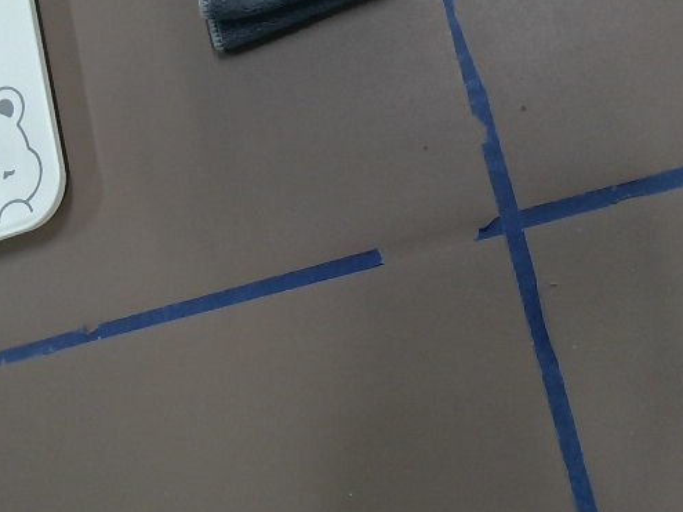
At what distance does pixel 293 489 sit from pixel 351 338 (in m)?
0.09

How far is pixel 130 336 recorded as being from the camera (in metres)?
0.39

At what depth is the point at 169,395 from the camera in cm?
38.4

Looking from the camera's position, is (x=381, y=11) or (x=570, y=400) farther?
(x=381, y=11)

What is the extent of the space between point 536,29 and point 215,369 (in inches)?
10.32

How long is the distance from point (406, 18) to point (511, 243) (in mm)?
141

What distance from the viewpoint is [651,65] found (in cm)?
33.3

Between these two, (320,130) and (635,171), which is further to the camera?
(320,130)

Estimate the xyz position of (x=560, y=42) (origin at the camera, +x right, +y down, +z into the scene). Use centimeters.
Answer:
(11.6, -11.3, 34.5)

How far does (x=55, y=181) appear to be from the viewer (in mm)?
408

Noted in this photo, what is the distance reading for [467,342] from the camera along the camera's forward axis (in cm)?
34.4

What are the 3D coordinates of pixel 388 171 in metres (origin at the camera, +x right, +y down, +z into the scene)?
(0.026, -0.047, 0.362)

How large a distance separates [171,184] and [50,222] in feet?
0.30

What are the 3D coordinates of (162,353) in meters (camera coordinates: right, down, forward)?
(-0.110, 0.060, 0.387)

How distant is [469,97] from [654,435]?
0.20 meters

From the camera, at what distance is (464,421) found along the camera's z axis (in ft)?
1.12

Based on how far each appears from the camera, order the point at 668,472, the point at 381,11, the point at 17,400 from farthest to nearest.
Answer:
the point at 17,400
the point at 381,11
the point at 668,472

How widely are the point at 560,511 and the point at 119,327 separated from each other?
27.4 centimetres

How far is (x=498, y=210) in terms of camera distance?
0.35 m

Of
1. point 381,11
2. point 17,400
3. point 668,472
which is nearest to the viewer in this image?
point 668,472

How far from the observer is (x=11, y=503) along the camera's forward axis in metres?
0.41

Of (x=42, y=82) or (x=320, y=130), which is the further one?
(x=42, y=82)

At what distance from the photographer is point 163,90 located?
401mm
